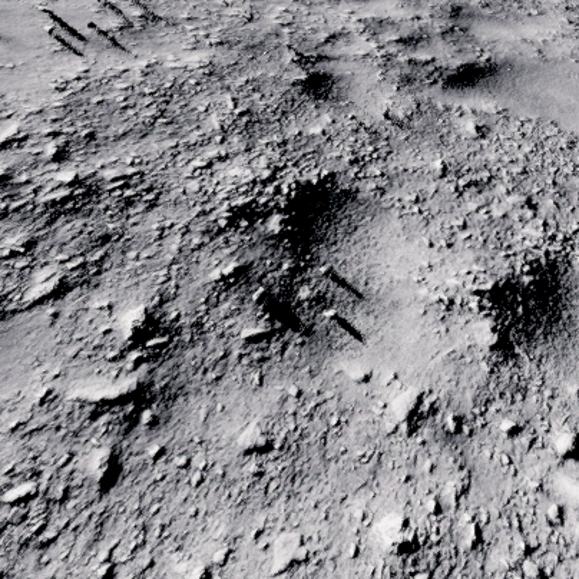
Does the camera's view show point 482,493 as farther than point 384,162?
No

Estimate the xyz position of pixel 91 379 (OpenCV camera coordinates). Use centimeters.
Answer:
(-59, 26, 153)

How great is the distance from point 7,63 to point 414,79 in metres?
2.56

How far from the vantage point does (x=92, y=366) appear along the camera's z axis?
156 cm

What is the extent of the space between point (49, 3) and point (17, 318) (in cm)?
291

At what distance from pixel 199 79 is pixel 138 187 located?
3.61 feet

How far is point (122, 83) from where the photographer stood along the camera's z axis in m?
2.70

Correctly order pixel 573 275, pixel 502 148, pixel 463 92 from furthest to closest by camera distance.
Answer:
pixel 463 92 > pixel 502 148 > pixel 573 275

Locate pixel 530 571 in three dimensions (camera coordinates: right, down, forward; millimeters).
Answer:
(641, 737, 1211)

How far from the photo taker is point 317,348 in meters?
1.63

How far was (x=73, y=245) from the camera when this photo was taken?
1.88 m

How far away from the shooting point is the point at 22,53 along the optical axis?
2.83 meters

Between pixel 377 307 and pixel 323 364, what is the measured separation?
34 centimetres

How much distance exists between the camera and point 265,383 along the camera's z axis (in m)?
1.54

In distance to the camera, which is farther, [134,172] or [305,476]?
[134,172]

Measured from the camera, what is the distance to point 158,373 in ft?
5.10

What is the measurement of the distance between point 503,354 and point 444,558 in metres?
0.73

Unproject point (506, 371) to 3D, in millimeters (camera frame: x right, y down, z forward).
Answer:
(785, 294, 1598)

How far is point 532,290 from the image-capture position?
1.86 m

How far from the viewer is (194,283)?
1803 mm

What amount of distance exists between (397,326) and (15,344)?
126 centimetres

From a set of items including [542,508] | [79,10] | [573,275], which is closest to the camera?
[542,508]

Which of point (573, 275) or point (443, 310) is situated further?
point (573, 275)
